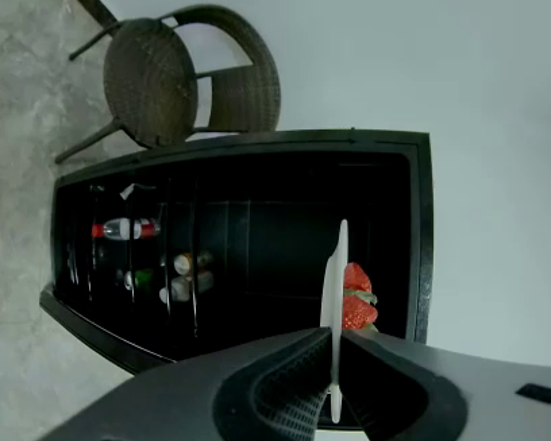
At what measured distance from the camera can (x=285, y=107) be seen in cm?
76.8

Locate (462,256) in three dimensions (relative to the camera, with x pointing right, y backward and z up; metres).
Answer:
(0.741, -0.590, -0.146)

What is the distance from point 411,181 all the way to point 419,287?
0.14 metres

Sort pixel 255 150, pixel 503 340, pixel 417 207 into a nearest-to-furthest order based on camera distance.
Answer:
pixel 417 207
pixel 255 150
pixel 503 340

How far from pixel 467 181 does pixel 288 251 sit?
79.2cm

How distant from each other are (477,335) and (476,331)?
0.02 metres

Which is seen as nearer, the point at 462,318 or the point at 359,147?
the point at 359,147

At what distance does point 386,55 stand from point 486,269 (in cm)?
100.3

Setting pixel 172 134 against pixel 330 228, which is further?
pixel 172 134

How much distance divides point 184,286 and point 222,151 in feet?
1.34

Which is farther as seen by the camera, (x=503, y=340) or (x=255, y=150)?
(x=503, y=340)

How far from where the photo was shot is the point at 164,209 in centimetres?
71.6

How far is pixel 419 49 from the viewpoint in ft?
1.75

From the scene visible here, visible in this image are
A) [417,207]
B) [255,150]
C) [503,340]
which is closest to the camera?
[417,207]

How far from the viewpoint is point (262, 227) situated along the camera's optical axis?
1.962 feet

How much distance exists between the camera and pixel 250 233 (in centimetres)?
60.8

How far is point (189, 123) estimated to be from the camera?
75.3cm

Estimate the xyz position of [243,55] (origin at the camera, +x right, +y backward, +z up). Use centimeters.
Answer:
(-15.8, -70.8, 64.4)

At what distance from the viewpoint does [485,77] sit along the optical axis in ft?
1.55

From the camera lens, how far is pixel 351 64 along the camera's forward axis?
2.244 ft

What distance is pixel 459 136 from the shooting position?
60.5 centimetres

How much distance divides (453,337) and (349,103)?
3.569 ft

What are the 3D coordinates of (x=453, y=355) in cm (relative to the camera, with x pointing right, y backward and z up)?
(6.4, -4.9, -5.3)
